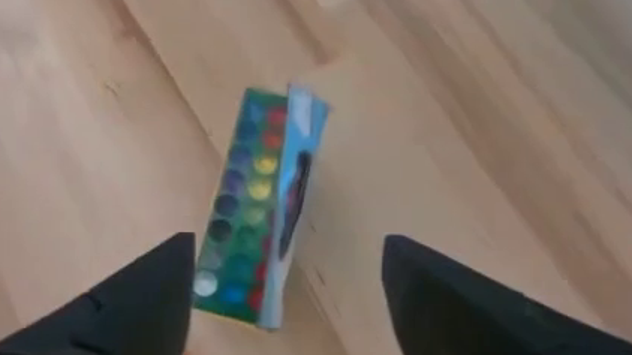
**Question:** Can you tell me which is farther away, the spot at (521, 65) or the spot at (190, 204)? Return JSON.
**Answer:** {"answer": "spot at (521, 65)"}

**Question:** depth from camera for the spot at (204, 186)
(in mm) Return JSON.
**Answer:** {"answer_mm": 244}

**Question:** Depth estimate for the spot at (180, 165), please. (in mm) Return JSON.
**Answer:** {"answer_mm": 245}

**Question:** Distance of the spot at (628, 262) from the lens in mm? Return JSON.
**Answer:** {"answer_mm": 260}

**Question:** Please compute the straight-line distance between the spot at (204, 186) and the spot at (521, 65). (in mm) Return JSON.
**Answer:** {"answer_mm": 186}

